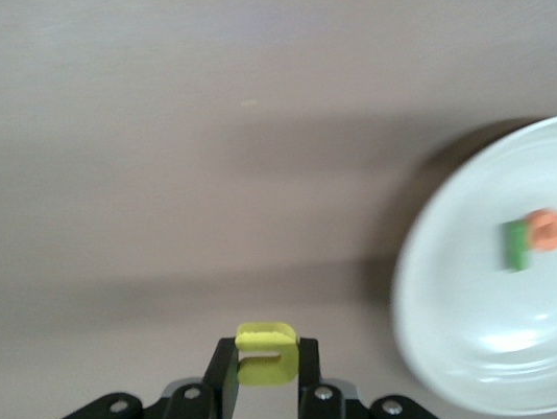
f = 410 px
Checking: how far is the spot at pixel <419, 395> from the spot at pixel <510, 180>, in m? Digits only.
0.162
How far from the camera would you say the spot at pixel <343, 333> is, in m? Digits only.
0.260
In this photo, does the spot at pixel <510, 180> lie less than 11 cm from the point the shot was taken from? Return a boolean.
False
